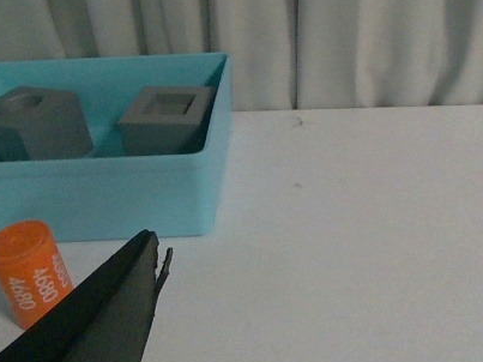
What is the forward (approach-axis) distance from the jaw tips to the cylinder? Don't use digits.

eighteen centimetres

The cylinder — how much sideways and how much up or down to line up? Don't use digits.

left twenty-one centimetres, then down twenty centimetres

